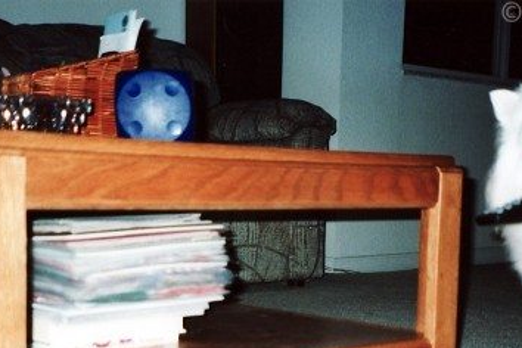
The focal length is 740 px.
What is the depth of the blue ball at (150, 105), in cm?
139.6
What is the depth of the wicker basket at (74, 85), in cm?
154.2
